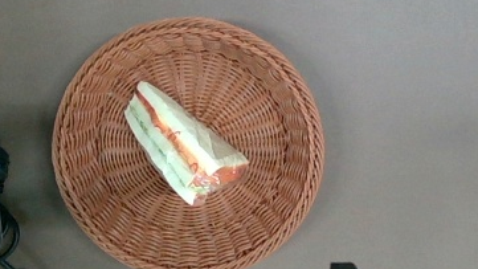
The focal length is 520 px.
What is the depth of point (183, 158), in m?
0.50
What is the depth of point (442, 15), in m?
0.59
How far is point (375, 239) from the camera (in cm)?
64.2
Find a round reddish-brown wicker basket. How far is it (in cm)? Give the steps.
Location: (221, 70)
Edge pixels: (52, 148), (323, 148)
Size in pixels = 323 - 52 = 271 px
Actual size ≈ 29.1 cm
Distance from the camera = focal length · actual size / size in pixels = 520 · 29.1 / 271 = 55.8 cm
